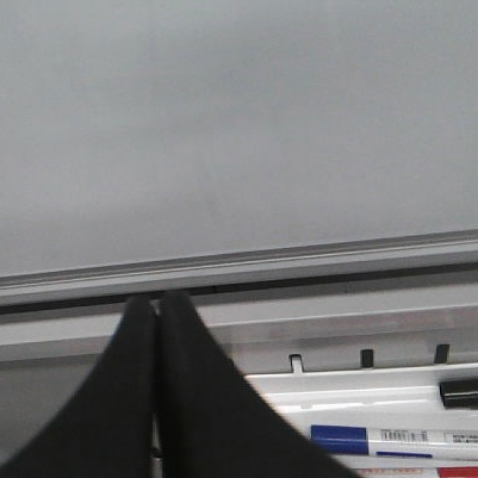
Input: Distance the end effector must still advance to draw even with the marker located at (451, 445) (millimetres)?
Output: Moving straight along its axis, the tool tip reaches the level of the marker located at (451, 445) after 143 millimetres.
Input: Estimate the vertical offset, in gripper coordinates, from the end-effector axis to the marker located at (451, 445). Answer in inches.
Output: The up/down offset of the marker located at (451, 445) from the tool axis, in the gripper's own frame, is 6.7 inches down.
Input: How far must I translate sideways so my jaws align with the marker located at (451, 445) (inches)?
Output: The sideways correction needed to align the end effector with the marker located at (451, 445) is 6.1 inches right.
